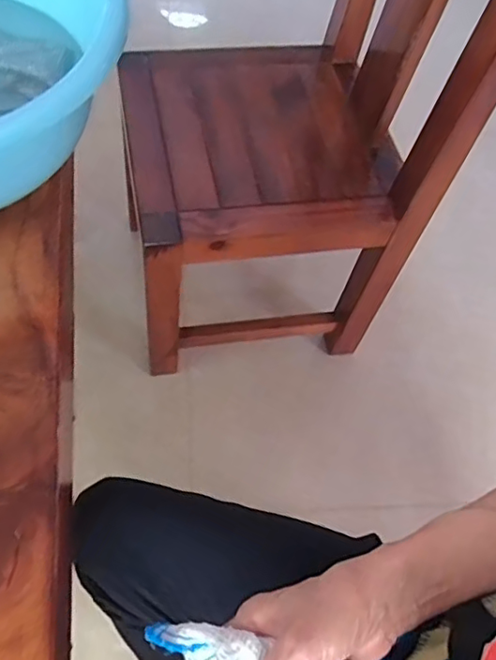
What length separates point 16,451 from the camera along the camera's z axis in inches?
13.51

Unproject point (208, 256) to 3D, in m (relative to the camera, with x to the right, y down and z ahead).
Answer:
(-0.058, -0.106, 0.843)

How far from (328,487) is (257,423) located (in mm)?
182

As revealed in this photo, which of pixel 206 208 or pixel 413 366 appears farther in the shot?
pixel 413 366

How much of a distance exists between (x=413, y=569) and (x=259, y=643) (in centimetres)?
10.0

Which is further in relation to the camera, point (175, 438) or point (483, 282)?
point (483, 282)

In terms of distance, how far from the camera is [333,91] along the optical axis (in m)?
1.038

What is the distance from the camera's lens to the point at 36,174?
1.442 feet

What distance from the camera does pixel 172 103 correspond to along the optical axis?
38.67 inches

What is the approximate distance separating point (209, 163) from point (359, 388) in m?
0.579

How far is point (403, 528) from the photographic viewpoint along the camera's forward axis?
1.104 meters

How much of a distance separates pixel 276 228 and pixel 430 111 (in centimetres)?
31.7

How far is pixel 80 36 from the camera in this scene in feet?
1.579

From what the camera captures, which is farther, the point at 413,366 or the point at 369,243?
the point at 413,366

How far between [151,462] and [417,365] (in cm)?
59.7

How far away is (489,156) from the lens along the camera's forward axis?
1.549 m

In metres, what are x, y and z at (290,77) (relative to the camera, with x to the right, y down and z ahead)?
(0.072, -0.439, 1.023)

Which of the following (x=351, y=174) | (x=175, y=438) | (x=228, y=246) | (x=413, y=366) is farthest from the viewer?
(x=413, y=366)

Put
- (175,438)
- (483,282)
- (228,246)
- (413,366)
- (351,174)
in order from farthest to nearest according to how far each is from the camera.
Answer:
(483,282) > (413,366) > (175,438) > (351,174) > (228,246)

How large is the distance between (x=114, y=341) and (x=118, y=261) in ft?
0.645

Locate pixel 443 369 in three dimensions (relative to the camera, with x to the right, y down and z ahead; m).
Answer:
(0.416, 0.085, 1.268)

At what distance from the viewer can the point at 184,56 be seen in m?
1.042

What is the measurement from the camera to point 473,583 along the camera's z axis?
36.3 centimetres
